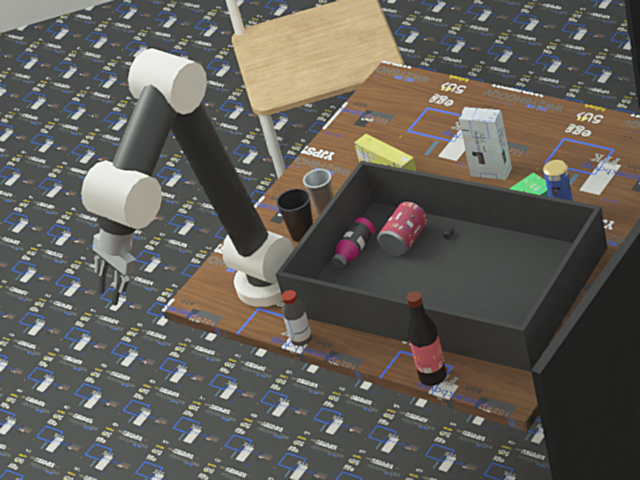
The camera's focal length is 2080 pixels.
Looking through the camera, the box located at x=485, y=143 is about 4.8 m away.
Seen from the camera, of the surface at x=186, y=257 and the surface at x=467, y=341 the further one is the surface at x=186, y=257.
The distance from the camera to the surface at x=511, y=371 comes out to 4.3 m.
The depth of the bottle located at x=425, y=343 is 4.3 m.
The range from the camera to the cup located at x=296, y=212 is 4.7 m.
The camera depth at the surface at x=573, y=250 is 4.4 m.
